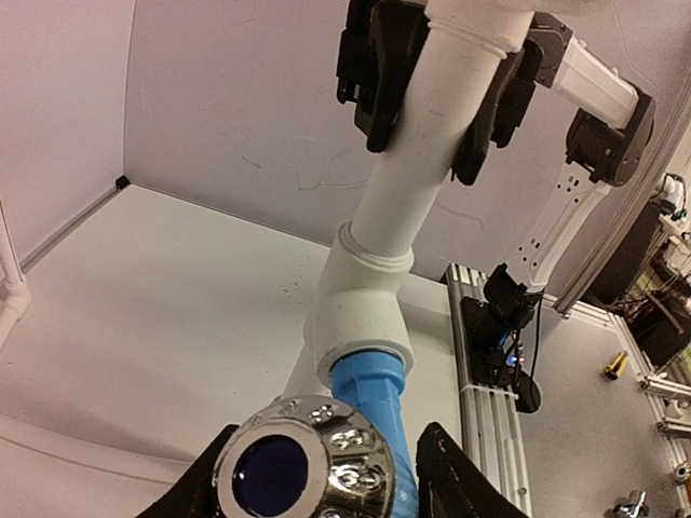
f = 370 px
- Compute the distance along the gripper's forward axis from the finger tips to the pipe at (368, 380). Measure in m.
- Roughly 0.032 metres
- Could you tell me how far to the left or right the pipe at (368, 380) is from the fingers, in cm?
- Right: 1.1 centimetres
